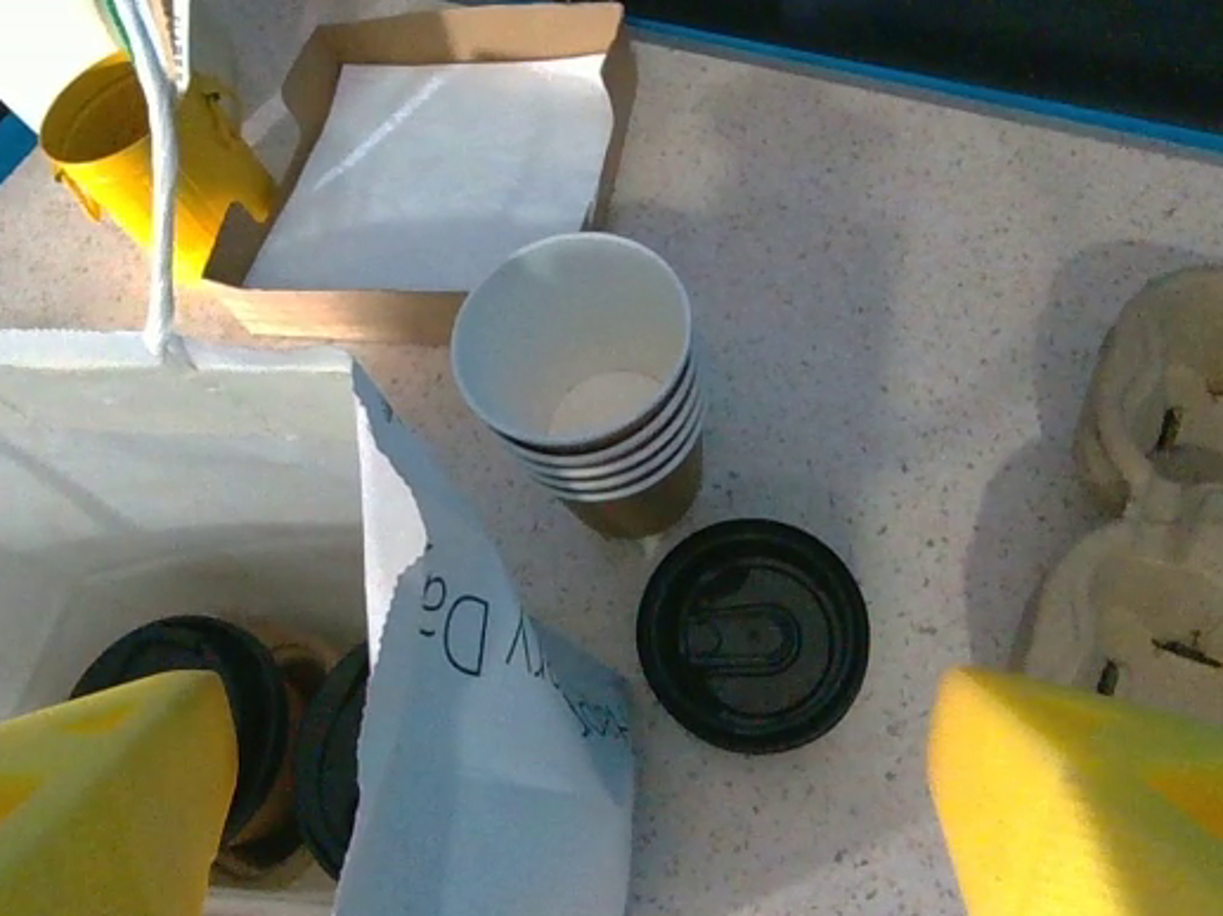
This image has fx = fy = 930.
If the loose black lid at pixel <753, 635> were picked up and set down at the pulp carrier at pixel <1191, 510>, which way would it have moved across the image: left or right?
Answer:
Right
Is the loose black lid at pixel <753, 635> narrow enough for a 17cm grip? (Y/N)
Answer:
Y
